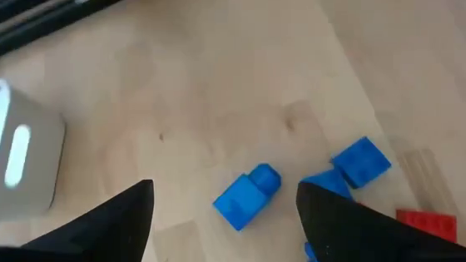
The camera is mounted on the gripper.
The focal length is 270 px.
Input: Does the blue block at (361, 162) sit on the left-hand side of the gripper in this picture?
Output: Nope.
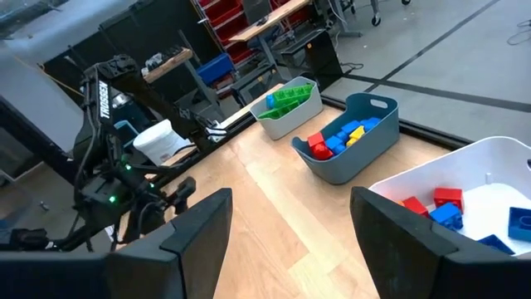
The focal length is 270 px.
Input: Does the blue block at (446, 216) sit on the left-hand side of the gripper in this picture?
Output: Nope.
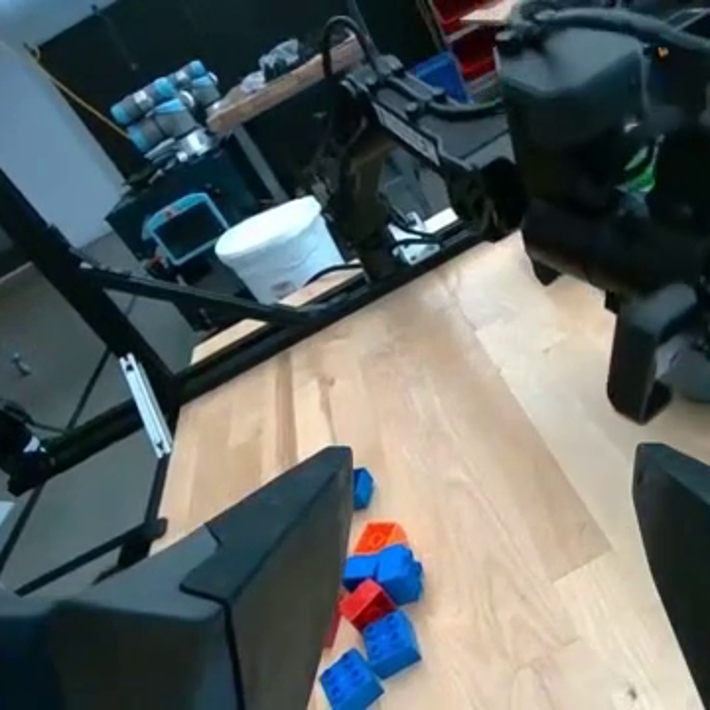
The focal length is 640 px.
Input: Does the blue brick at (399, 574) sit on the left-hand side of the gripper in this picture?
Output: Yep.
